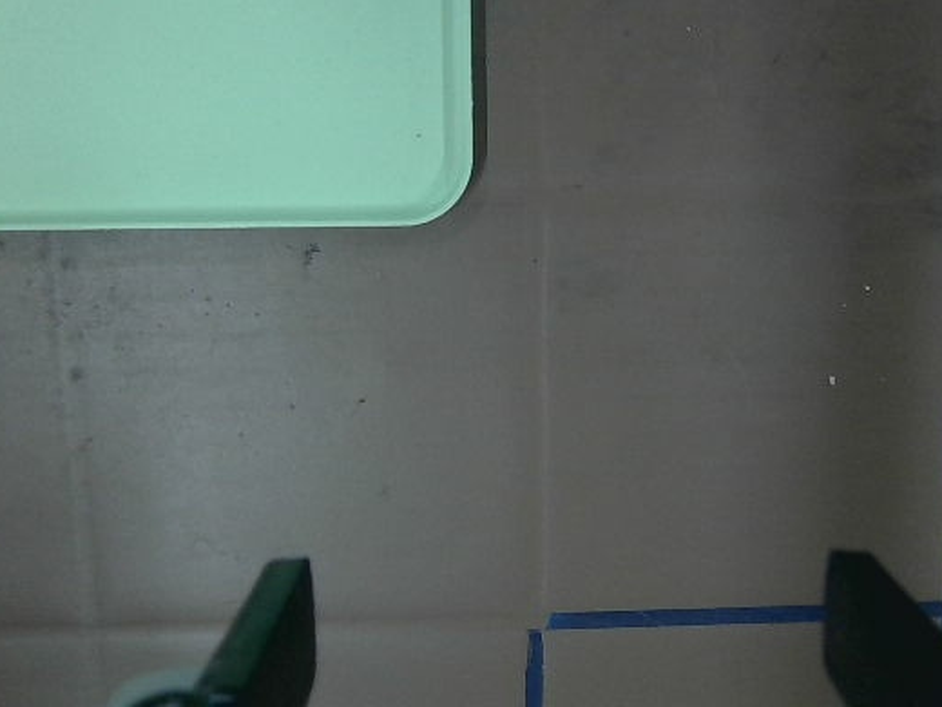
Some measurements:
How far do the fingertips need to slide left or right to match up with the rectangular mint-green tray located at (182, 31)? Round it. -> 17 centimeters left
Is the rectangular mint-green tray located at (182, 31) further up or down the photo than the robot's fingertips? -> up
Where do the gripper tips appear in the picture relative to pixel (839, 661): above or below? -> above
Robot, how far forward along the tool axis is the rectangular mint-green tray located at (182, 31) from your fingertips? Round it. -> 27 centimeters
